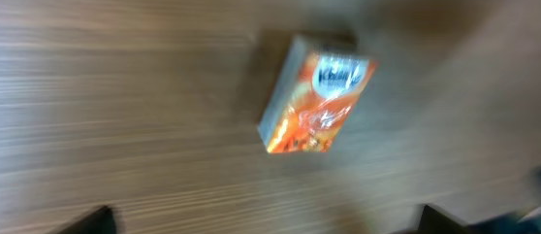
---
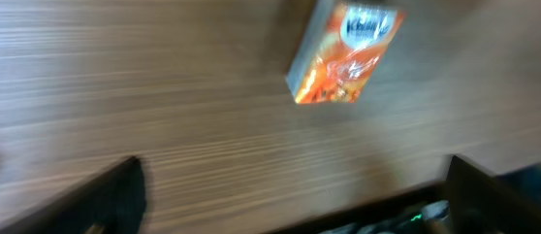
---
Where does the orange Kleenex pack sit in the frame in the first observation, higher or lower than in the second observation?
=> lower
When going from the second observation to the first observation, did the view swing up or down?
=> up
